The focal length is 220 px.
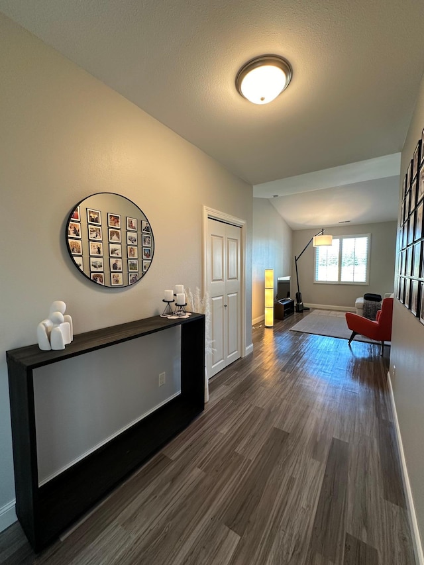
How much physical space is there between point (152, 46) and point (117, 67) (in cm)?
30

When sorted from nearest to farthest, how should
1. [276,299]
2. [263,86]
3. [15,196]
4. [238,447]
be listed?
1. [15,196]
2. [263,86]
3. [238,447]
4. [276,299]

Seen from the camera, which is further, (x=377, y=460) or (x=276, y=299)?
(x=276, y=299)

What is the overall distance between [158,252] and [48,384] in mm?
1239

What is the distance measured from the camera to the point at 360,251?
6961 millimetres

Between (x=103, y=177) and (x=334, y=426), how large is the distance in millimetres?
2797

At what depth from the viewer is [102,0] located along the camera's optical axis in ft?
3.56

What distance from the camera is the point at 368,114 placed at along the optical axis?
186cm

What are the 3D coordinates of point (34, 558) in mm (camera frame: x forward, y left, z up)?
(1089, 862, -1344)

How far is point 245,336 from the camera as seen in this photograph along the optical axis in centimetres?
355

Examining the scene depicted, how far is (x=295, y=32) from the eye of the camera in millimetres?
1223

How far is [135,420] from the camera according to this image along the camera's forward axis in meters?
1.92

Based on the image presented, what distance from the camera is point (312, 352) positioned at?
3781 mm

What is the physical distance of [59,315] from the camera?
1270 mm

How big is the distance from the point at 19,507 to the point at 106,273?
1.38 meters

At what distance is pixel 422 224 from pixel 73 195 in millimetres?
2056

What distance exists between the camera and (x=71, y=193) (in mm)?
1431

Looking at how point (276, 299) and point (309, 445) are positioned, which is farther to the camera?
point (276, 299)

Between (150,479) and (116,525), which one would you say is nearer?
(116,525)

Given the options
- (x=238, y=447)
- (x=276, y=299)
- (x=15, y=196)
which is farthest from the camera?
(x=276, y=299)

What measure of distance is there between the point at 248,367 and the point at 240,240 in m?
1.85

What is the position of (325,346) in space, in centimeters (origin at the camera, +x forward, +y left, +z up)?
(403, -205, -116)

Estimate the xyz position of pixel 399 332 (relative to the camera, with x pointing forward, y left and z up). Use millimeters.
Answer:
(2059, -1727, -457)
